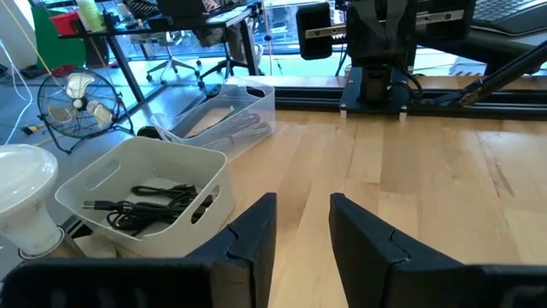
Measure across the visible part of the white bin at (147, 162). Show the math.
Real size ≈ 21.6 cm
Opposite edges: (67, 182), (229, 213)
Size in the image = √((229 − 67)² + (213 − 182)²) = 165 px
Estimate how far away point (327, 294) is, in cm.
28.3
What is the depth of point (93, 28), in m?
2.071
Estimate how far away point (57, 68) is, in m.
3.057
